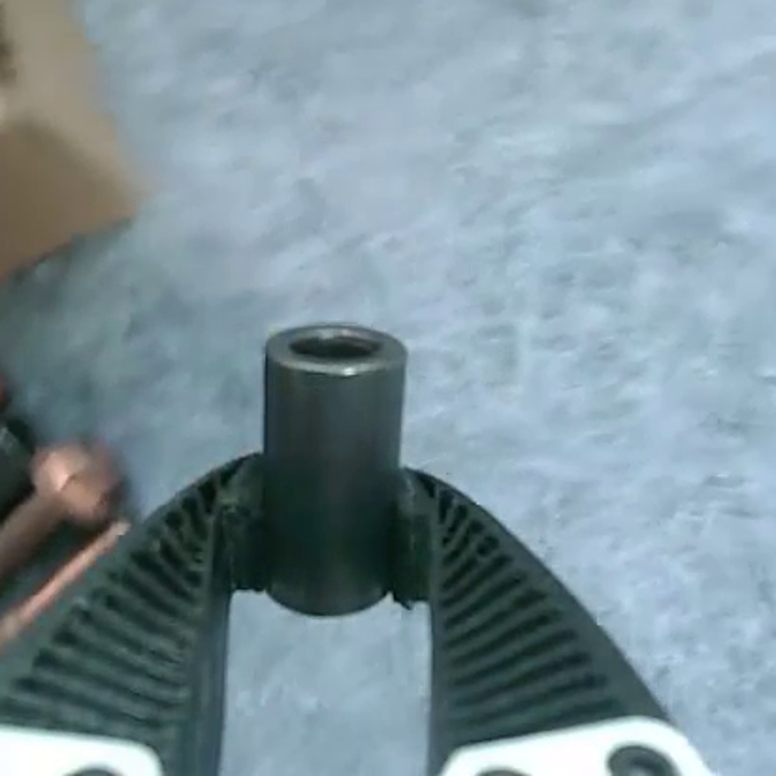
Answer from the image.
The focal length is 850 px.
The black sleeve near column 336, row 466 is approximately 1.9 cm in width.
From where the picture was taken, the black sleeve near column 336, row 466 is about 11.0 cm away.
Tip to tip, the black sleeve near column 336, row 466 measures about 3.9 cm.
